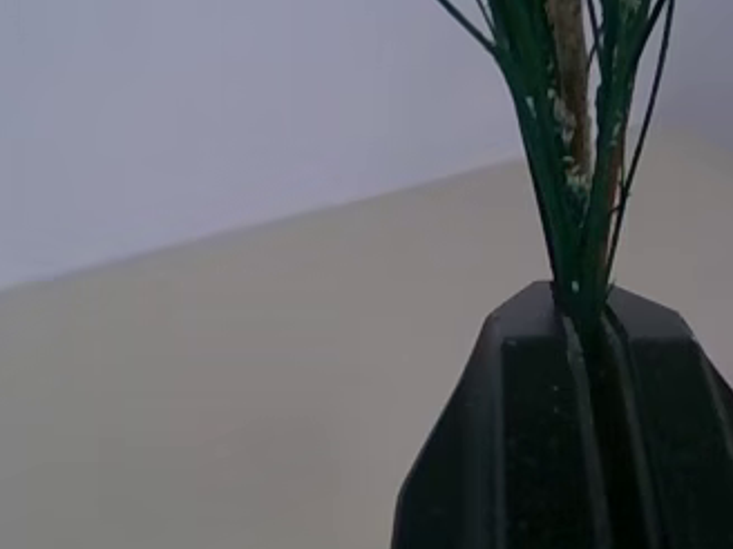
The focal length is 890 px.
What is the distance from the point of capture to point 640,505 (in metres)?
0.064

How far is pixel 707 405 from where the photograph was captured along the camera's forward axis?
6.9 cm

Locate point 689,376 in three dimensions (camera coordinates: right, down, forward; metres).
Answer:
(0.027, 0.009, 0.072)

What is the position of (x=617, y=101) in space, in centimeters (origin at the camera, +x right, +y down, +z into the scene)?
(2.6, -1.8, 8.8)

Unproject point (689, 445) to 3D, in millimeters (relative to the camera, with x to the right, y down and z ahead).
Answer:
(25, 13, 66)

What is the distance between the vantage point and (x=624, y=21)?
8.9cm

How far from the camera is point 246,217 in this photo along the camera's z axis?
0.642m

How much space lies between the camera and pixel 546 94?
0.296 feet

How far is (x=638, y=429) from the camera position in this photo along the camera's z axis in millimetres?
68

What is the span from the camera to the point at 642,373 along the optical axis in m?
0.072

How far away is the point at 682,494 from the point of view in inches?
2.49

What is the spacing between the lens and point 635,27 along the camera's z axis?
3.52 inches
